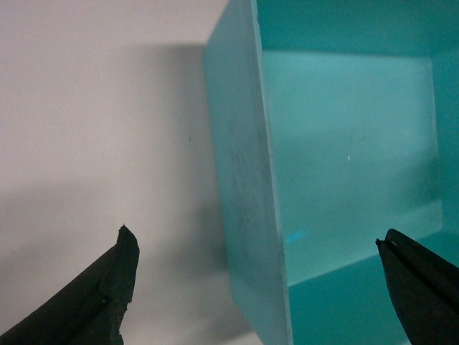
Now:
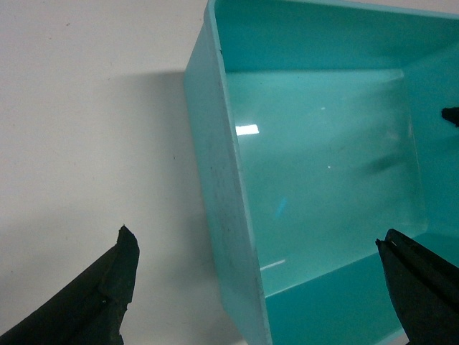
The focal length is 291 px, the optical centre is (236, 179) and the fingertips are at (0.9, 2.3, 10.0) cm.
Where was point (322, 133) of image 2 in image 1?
[345, 121]
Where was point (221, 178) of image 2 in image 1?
[244, 163]
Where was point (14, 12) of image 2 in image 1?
out of view
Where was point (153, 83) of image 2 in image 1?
[170, 56]
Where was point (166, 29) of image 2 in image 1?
out of view
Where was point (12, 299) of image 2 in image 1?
[14, 280]
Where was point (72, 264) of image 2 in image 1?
[79, 247]
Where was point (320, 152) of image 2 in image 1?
[342, 142]
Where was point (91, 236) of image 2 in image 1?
[99, 218]
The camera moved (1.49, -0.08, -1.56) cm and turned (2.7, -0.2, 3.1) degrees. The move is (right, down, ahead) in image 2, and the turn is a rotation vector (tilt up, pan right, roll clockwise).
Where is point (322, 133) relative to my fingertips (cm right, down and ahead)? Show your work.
In image 1: (345, 121)
Lens distortion: small
Corrected for the turn = (345, 121) rotated by (-2.7, 0.2, -3.1) degrees = (342, 129)
Shift in x = 342 - 322 = 20 px
Pixels from centre = 342 - 236 = 106 px
Depth = (focal length × move right - pixels from centre × move ahead) / shift = (291 × 1.49 - 106 × (-1.56)) / 20 = (433.59 - (-165.36)) / 20 = 598.95 / 20 = 29.9 cm
Right of the camera = (x - centre x) × depth / focal length = (322 - 236) × 29.9 / 291 = 8.8 cm
Down from the camera = (y - centre y) × depth / focal length = (133 - 179) × 29.9 / 291 = -4.7 cm
From the fingertips = (right, down, depth) - fingertips = (8.8, -4.7, 29.9) - (0.9, 2.3, 10.0) = (7.9, -7.0, 19.9) cm
Would the fingertips close on that exact spot? no
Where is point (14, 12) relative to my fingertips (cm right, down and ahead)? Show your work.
In image 1: out of view, so can't triangulate
Depth ≈ 20.3 cm
Right of the camera = (x - centre x) × depth / focal length = (14 - 236) × 20.3 / 291 = -15.5 cm
Down from the camera = (y - centre y) × depth / focal length = (12 - 179) × 20.3 / 291 = -11.6 cm
From the fingertips = (right, down, depth) - fingertips = (-15.5, -11.6, 20.3) - (0.9, 2.3, 10.0) = (-16.4, -13.9, 10.3) cm
Would the fingertips close on that exact spot? no
